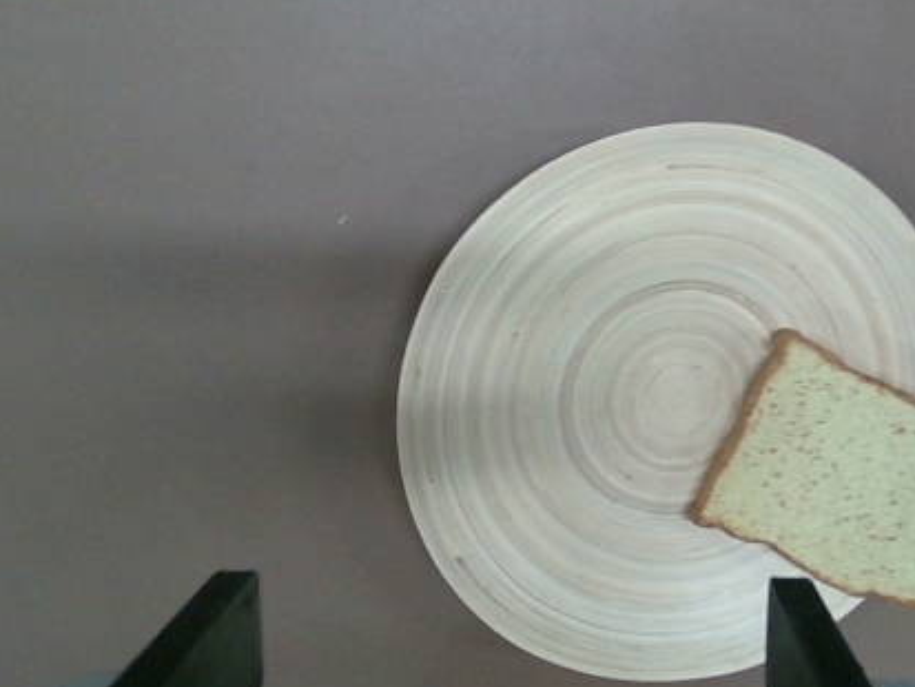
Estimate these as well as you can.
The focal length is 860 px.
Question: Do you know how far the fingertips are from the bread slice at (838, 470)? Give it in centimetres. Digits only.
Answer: 32.7

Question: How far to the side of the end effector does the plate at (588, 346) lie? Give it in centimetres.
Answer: right by 1.8

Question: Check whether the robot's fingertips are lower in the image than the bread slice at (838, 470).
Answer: yes

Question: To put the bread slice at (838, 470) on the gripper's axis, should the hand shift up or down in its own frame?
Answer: down

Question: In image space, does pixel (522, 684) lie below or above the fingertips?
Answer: below

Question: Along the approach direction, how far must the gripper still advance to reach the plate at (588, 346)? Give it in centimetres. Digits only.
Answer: 29.0

